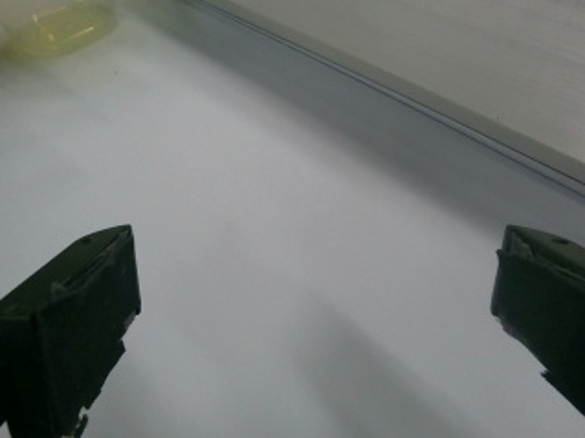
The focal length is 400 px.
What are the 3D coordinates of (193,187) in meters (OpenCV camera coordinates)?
(-0.049, -0.016, 0.197)

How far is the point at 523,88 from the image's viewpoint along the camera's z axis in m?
0.201

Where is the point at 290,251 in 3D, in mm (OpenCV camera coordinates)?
(-1, 14, 174)

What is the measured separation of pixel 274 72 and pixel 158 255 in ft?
0.454

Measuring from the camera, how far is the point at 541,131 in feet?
0.603

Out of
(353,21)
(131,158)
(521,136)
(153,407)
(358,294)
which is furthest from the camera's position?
(353,21)

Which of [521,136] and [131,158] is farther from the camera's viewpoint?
[131,158]

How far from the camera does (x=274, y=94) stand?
23.6cm

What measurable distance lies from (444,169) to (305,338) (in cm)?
10.7

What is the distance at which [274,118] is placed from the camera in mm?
224

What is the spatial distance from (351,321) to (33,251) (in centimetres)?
14.6

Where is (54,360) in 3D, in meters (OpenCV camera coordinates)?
(-0.038, 0.022, 0.061)

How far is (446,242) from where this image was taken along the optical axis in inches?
6.80

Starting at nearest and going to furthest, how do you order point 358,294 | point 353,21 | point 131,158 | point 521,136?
point 358,294
point 521,136
point 131,158
point 353,21

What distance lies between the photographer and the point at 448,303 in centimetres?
15.7

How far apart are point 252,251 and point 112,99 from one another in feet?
0.473

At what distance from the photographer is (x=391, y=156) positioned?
0.202 m

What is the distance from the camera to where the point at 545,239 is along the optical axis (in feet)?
0.273

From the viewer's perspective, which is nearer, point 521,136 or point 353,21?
point 521,136

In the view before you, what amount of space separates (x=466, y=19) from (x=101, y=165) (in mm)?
227

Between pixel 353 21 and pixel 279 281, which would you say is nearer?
pixel 279 281

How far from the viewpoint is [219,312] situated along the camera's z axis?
16.0cm

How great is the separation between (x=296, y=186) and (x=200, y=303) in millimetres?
72
